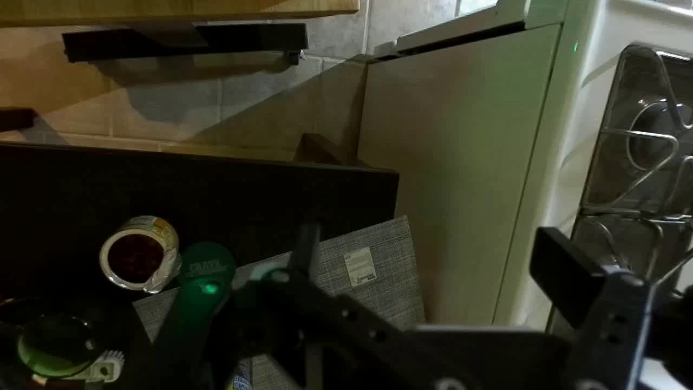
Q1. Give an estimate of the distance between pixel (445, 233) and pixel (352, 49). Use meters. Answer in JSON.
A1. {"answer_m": 0.796}

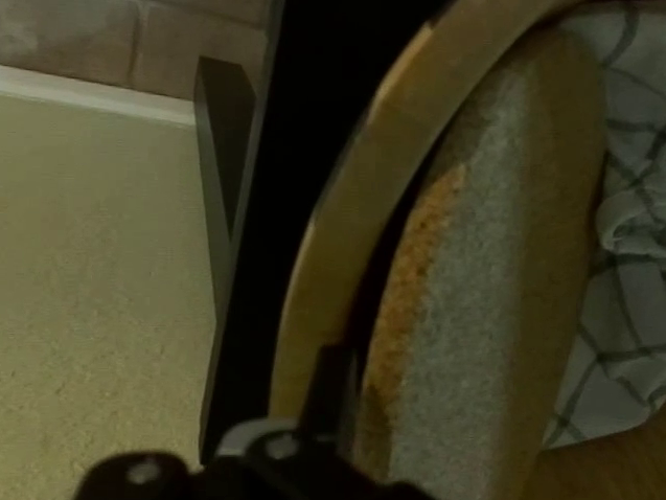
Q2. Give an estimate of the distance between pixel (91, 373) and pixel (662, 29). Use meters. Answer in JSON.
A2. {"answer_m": 0.326}

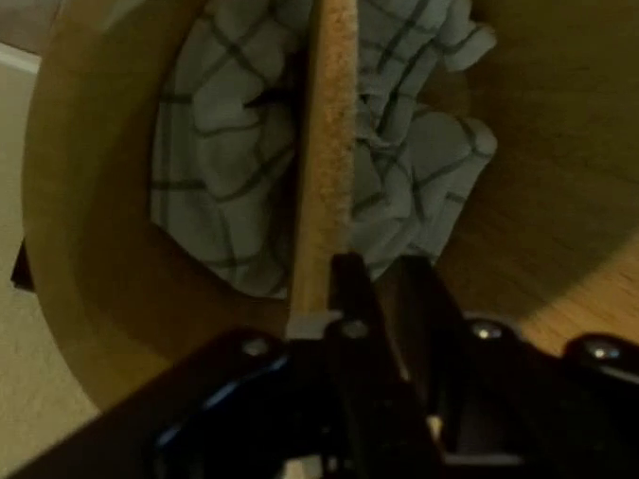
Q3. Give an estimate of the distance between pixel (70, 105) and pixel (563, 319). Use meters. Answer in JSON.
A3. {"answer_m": 0.268}

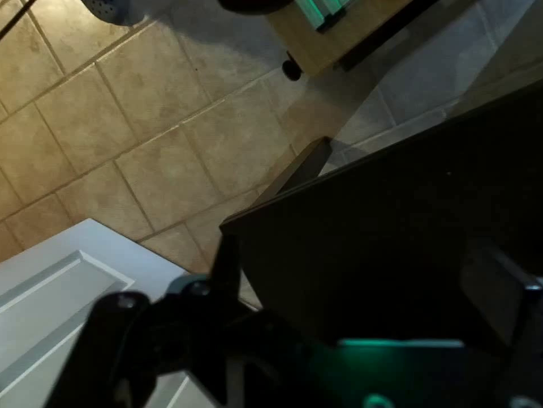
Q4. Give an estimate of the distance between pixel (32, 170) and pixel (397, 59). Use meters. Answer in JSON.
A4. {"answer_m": 1.365}

